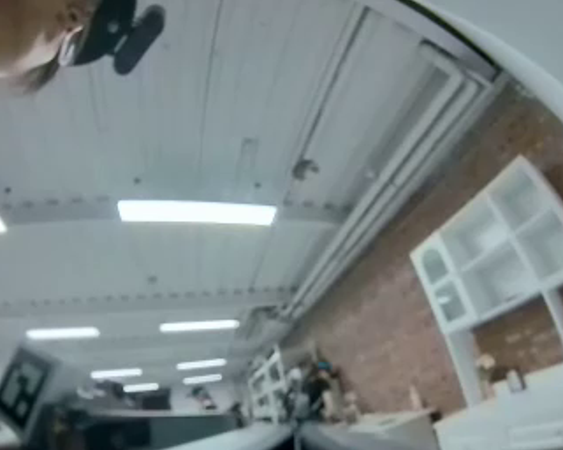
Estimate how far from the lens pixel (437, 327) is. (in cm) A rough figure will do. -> The camera is 183 centimetres from pixel (437, 327).
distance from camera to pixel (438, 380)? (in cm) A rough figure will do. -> The camera is 169 centimetres from pixel (438, 380).
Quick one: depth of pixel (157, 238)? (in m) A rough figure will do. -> Depth: 2.76 metres.
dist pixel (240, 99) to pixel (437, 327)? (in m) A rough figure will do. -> 2.31 metres
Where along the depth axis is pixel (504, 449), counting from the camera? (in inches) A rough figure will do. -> 25 inches or so.
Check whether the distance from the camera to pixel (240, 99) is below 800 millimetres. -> no
